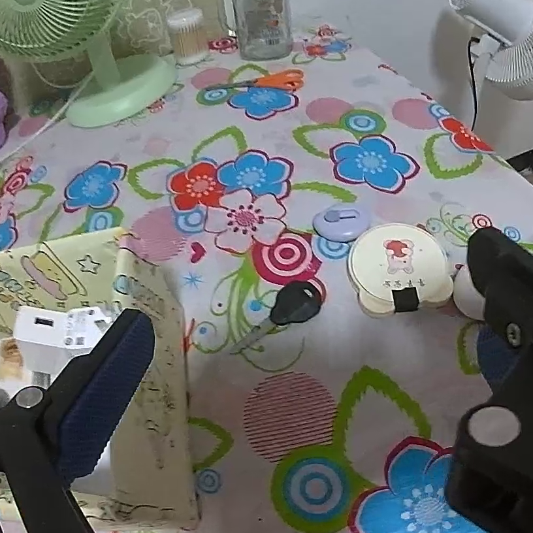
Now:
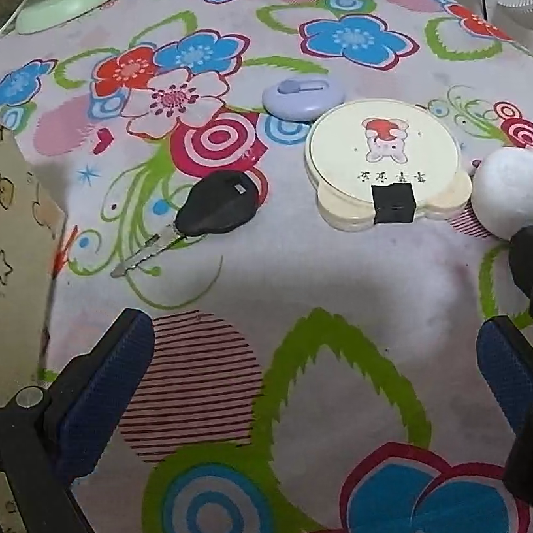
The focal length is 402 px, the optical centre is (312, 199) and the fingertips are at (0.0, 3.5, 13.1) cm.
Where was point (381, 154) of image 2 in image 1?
[397, 267]
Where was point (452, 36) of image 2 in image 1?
[445, 153]
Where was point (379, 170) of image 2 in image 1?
[395, 279]
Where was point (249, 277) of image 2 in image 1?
[322, 349]
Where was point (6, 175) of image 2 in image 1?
[161, 296]
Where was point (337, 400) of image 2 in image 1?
[378, 415]
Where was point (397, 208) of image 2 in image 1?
[408, 303]
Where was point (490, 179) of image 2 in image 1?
[466, 279]
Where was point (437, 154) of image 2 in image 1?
[432, 265]
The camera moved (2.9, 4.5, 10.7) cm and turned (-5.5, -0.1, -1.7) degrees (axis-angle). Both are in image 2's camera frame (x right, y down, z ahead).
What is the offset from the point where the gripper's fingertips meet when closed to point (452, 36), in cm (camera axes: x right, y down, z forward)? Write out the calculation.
Same point in image 1: (445, 153)
Lens distortion: too large to triangulate
Depth ≈ 27.3 cm
Right of the camera ≈ 10.7 cm
Down from the camera ≈ -12.4 cm
From the fingertips = (right, down, depth) - fingertips = (10.7, -12.4, 27.3) - (0.0, 3.5, 13.1) = (10.7, -15.9, 14.2) cm
Between the fingers? no
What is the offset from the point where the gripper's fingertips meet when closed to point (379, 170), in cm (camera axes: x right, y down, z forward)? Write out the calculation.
Same point in image 1: (395, 279)
Lens distortion: too large to triangulate
Depth ≈ 17.7 cm
Right of the camera = (x - centre x) × depth / focal length = (379 - 312) × 17.7 / 402 = 2.9 cm
Down from the camera = (y - centre y) × depth / focal length = (170 - 199) × 17.7 / 402 = -1.3 cm
From the fingertips = (right, down, depth) - fingertips = (2.9, -1.3, 17.7) - (0.0, 3.5, 13.1) = (2.9, -4.8, 4.6) cm
Between the fingers? no
